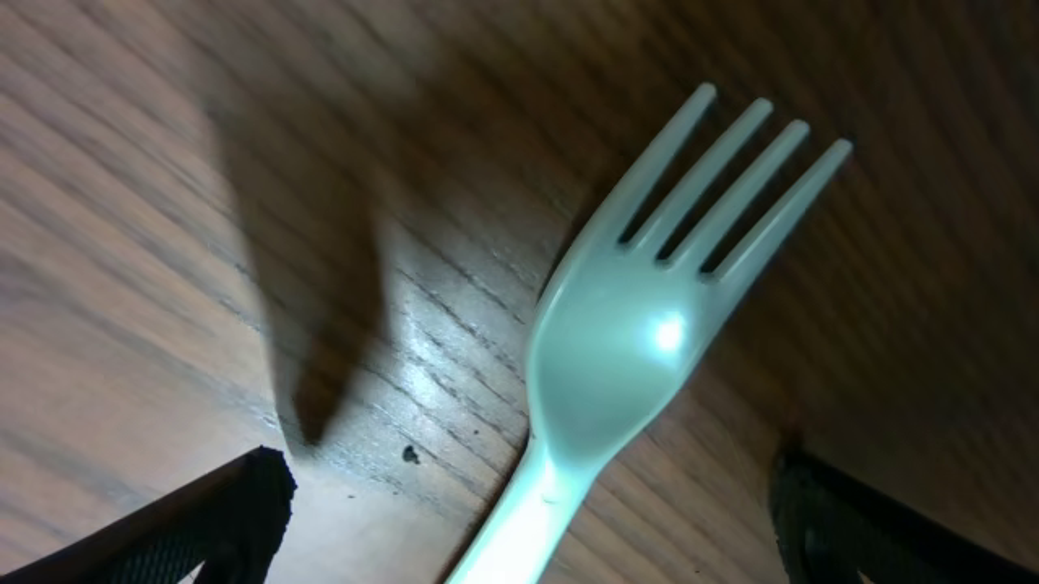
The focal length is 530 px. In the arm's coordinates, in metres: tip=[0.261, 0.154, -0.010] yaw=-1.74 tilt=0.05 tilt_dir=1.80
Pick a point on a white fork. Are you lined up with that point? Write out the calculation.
White fork: at (633, 310)
Where the gripper would land: (518, 479)
Error right in the image ≈ 0.017 m
Error up in the image ≈ 0.036 m
Image right, in the arm's axes = (cos(yaw), sin(yaw)) = (cos(-1.74), sin(-1.74)) = (-0.168, -0.986)
Image up, in the arm's axes = (-sin(yaw), cos(yaw)) = (0.986, -0.168)
Move = error right × image right + error up × image up = 0.017 × (-0.168, -0.986) + 0.036 × (0.986, -0.168) = (0.033, -0.023) m
New position = tip + move = (0.261, 0.154) + (0.033, -0.023) = (0.294, 0.131) m
Distance to move = √(0.033² + (-0.023)²) = 0.040 m
Lined up (within 0.02 m)? 0.040 ≥ 0.02, so no
